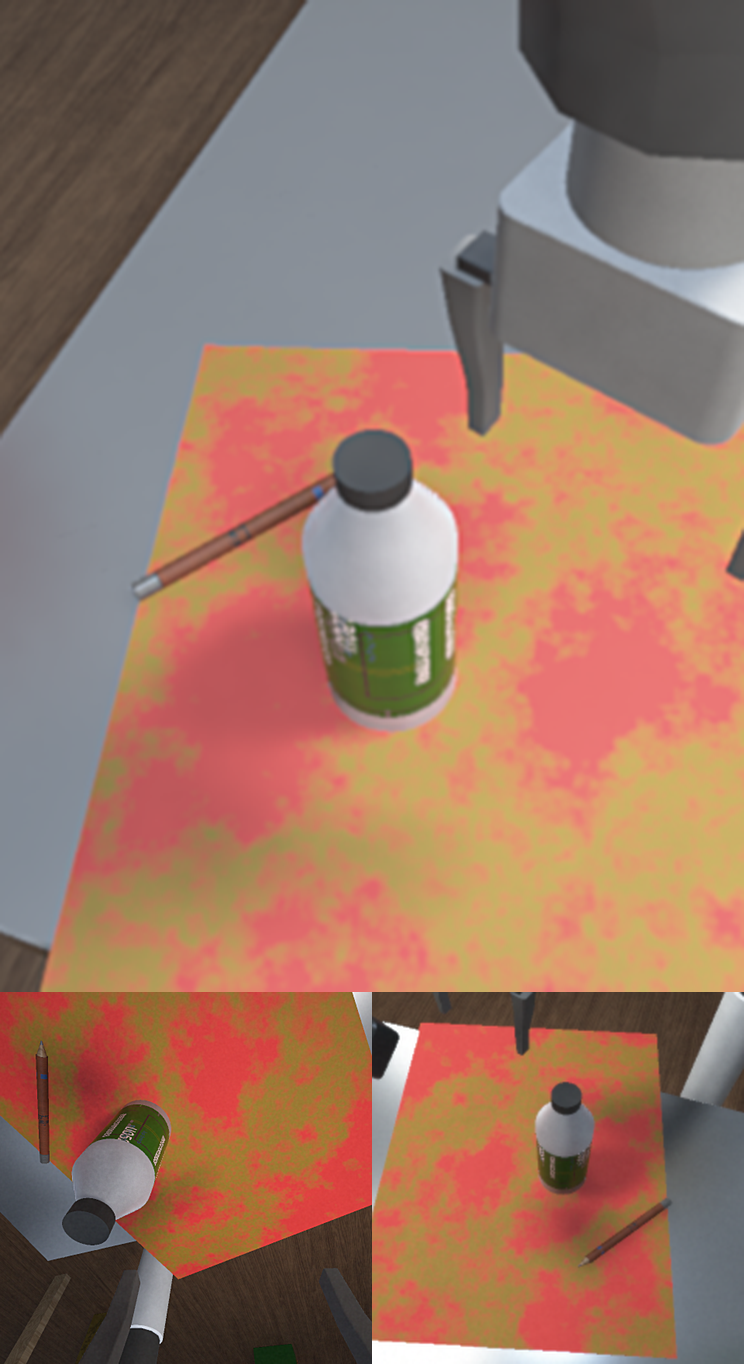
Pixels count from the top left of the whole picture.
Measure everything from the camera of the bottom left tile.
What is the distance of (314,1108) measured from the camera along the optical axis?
279 mm

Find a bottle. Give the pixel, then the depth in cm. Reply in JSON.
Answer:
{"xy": [117, 1171], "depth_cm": 19.0}

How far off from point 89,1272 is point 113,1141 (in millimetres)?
1634

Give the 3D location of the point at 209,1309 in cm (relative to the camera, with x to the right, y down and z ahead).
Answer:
(15.7, 86.3, 174.2)

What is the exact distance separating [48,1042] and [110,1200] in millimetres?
193

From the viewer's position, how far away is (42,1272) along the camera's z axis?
1.673 metres

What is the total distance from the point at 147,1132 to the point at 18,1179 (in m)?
0.238

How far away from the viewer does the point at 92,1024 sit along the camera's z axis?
10.10 inches

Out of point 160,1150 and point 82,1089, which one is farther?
point 82,1089

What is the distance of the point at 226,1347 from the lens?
2005 mm

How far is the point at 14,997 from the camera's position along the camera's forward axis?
25.1 cm

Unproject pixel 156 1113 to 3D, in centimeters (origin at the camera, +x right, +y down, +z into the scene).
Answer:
(-3.0, -6.8, 27.9)

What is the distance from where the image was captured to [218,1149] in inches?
12.48

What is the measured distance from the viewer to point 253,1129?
299 mm

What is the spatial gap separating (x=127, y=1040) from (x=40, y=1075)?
0.098 meters

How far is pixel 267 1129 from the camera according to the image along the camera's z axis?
0.296 m

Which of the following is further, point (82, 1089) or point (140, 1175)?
point (82, 1089)

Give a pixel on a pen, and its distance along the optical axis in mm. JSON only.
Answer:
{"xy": [42, 1103], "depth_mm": 295}
